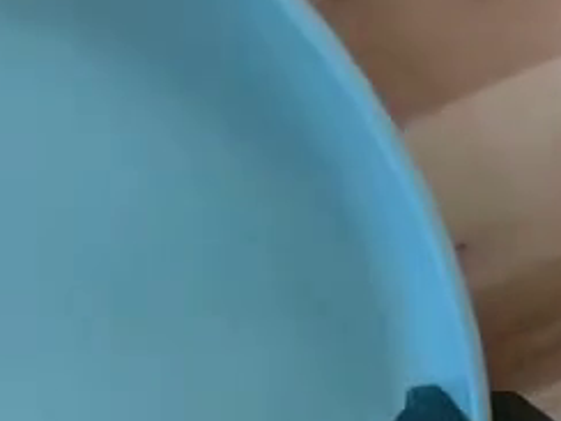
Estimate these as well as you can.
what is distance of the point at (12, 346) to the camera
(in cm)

Looking through the camera, the point at (12, 346) is about 12.6 centimeters away.

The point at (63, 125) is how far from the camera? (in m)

The distance from the camera to the point at (63, 125) is 0.115 meters.

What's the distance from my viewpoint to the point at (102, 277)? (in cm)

In camera coordinates, the point at (102, 277) has a depth of 12.1 centimeters.

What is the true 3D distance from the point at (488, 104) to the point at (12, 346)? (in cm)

The actual distance between the point at (488, 104) and the point at (12, 346) is close to 8.4 centimeters.

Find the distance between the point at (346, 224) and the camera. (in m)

Along the camera's viewing axis, the point at (346, 224) is 0.108 meters out.

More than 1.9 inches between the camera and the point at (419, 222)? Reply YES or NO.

YES

